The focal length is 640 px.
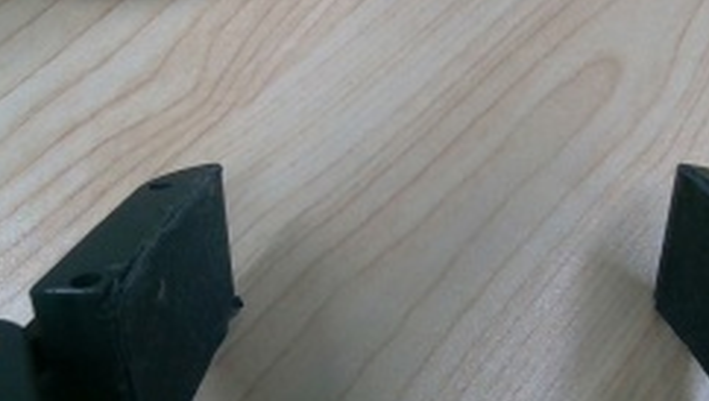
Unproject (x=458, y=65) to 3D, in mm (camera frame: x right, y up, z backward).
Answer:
(21, 26, -125)

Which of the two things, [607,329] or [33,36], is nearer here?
[607,329]

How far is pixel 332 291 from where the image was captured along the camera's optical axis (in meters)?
0.105

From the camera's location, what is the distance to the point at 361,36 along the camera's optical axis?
13.0 cm

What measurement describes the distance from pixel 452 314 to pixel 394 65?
51 millimetres

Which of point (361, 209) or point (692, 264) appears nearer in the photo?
point (692, 264)

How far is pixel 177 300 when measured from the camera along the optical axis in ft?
0.255

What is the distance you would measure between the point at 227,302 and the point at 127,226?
29mm

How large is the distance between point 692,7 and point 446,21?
5.2cm

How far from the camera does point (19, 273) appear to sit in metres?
0.110

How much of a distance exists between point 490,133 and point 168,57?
0.065m

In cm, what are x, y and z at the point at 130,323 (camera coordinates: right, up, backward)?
(-2.3, -1.3, -6.7)

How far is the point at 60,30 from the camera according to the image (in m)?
0.135

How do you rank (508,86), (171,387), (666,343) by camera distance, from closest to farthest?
(171,387)
(666,343)
(508,86)

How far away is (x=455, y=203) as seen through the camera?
0.365 ft

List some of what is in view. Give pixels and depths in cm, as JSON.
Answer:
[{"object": "bench", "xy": [484, 95], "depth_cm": 12.1}]

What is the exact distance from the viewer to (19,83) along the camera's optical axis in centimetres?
12.9

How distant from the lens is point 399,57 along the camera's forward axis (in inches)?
4.98
